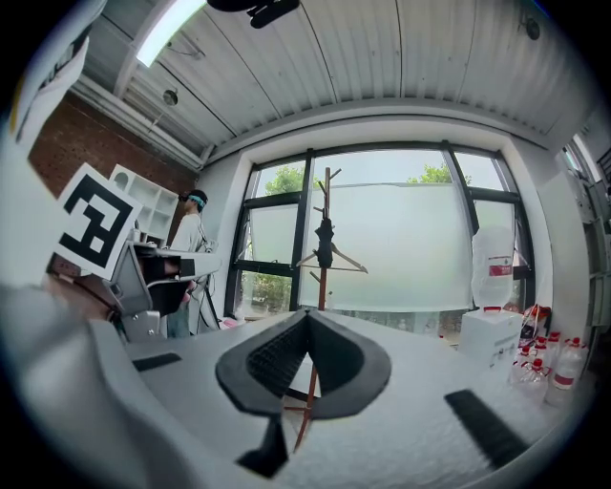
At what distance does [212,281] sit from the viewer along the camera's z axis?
140.6 cm

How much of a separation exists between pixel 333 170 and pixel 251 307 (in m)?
1.950

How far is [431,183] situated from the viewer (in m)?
1.130

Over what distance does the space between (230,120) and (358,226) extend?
215.8 centimetres

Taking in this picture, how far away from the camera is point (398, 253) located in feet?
3.752

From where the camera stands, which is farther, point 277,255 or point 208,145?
point 208,145

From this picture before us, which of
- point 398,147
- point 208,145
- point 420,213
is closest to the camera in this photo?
point 420,213

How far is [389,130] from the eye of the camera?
1.199 meters

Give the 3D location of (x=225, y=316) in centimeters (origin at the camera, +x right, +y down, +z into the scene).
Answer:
(-100.1, 92.9, 150.8)

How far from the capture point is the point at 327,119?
1.313m

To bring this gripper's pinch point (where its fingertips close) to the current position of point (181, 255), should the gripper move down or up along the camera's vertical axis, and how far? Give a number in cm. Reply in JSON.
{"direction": "up", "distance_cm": 3.9}

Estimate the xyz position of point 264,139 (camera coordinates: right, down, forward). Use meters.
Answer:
(-0.568, -1.348, 1.651)

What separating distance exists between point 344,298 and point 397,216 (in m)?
0.909

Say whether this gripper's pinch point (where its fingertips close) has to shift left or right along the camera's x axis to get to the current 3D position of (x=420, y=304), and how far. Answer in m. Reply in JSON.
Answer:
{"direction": "right", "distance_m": 0.969}

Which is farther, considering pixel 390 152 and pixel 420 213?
pixel 390 152

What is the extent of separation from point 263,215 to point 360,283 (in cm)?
141.0

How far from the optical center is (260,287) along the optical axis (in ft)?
5.412

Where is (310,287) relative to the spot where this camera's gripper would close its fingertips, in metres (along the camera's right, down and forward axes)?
(0.038, 0.385, 1.223)

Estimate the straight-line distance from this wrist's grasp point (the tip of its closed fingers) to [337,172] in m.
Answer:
0.887

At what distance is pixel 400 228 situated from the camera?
3.866 ft

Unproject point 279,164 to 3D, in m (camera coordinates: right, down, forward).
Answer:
(-0.404, -1.089, 1.897)

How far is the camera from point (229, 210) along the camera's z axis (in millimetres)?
1650

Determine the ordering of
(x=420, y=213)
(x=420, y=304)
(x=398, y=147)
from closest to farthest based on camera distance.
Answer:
(x=420, y=304) → (x=420, y=213) → (x=398, y=147)

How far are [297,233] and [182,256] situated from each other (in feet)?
4.358

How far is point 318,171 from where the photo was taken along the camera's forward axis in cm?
167.8

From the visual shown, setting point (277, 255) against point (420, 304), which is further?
point (277, 255)

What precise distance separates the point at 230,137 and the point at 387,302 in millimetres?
2900
